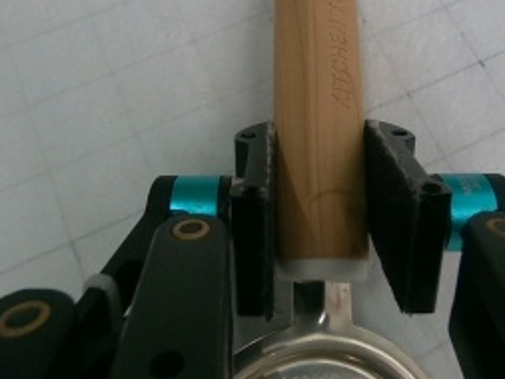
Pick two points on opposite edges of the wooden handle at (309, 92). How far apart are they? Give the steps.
Real span: about 1.8 cm
Edge pixels: (276, 93), (359, 91)
Span in the image = sqrt((359 - 276)^2 + (93 - 91)^2) = 83 px
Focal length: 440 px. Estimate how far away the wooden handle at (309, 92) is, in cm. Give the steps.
Depth = focal length * real span / span in the image = 440 * 1.8 / 83 = 9.5 cm
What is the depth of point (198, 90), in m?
0.118
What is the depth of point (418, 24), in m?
0.125
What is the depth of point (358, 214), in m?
0.084
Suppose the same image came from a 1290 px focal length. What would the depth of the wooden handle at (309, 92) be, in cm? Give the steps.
Depth = focal length * real span / span in the image = 1290 * 1.8 / 83 = 28.0 cm
